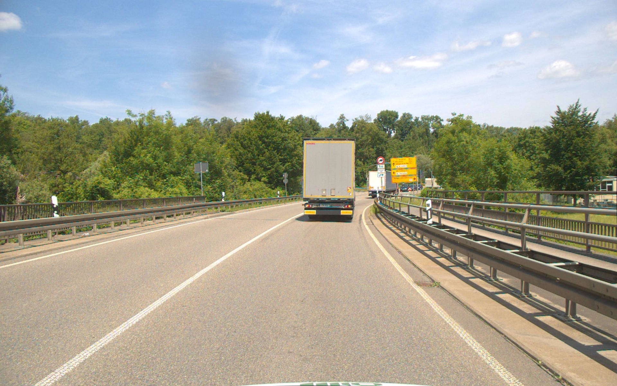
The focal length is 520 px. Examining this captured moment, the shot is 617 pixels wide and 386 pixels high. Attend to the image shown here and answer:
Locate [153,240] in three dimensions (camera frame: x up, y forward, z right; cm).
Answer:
(-143, 1547, -478)

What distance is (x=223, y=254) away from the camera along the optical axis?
12233 millimetres

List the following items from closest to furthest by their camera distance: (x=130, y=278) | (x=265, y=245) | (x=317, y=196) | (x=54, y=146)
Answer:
(x=130, y=278) < (x=265, y=245) < (x=317, y=196) < (x=54, y=146)

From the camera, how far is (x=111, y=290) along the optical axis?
7.87 meters

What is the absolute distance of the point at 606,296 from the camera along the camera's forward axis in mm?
4757

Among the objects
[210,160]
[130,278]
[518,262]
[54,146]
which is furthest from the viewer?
[54,146]

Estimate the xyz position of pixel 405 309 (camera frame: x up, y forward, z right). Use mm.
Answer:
(-1494, 6821, 1210)

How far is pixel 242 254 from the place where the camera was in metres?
12.4

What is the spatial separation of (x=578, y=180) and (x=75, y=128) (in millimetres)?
68357

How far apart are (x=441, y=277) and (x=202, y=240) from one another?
27.8ft

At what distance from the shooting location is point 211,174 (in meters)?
38.8

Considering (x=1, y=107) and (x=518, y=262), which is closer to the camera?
(x=518, y=262)

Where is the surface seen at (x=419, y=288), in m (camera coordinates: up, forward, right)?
(-1.49, 8.24, 1.68)

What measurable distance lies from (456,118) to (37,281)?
37820 mm

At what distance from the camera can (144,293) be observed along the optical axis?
7.72m

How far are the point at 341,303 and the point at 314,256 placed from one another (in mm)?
4904

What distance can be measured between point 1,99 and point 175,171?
25414mm

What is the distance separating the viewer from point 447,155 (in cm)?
3825

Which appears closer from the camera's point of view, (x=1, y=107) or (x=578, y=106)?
(x=1, y=107)

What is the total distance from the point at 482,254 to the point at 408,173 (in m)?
53.7

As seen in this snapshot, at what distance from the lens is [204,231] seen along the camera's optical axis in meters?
18.5

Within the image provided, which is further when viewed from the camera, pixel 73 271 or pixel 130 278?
pixel 73 271

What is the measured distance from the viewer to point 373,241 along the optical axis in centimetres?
1566
